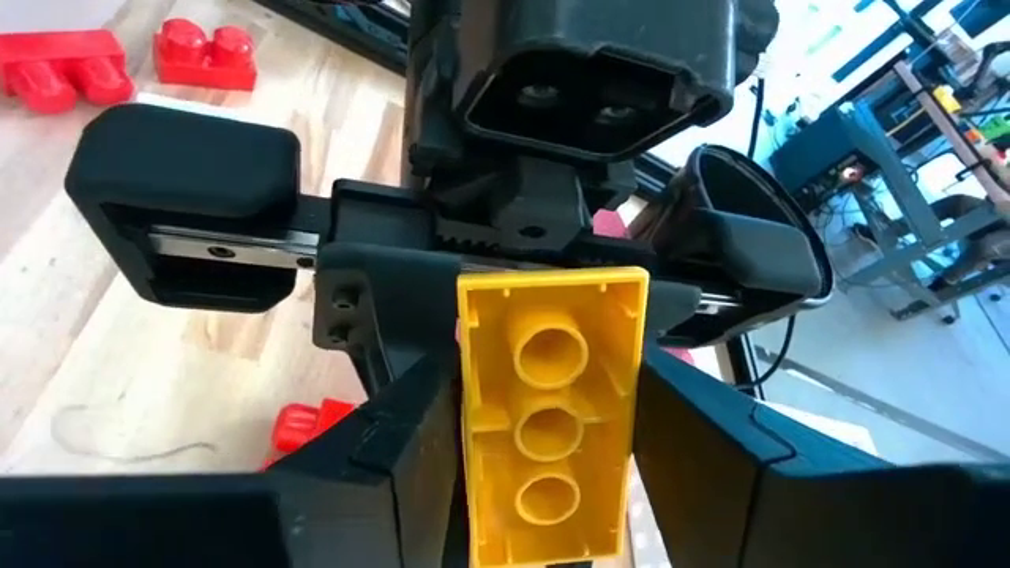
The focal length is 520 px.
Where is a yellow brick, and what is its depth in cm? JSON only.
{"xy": [549, 401], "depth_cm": 9.0}
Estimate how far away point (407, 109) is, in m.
0.158
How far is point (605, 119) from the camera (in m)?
0.108
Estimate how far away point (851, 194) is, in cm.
315.8
